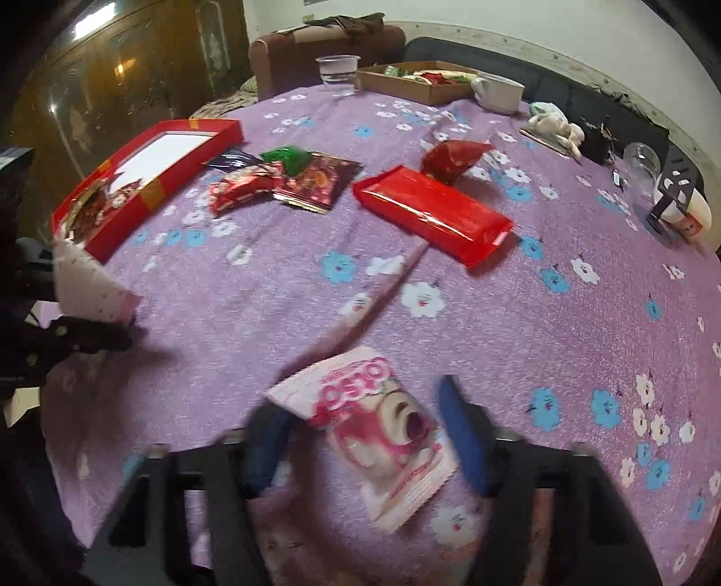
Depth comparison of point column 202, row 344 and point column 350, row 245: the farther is point column 350, row 245.
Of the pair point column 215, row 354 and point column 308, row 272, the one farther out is point column 308, row 272.
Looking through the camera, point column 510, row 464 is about 62 millimetres away.
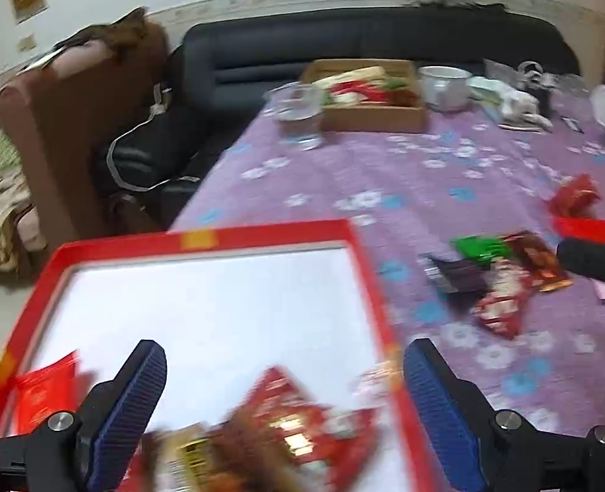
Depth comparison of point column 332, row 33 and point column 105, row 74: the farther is point column 332, row 33.
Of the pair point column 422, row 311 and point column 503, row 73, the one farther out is point column 503, row 73.
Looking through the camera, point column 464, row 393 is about 82 millimetres away.
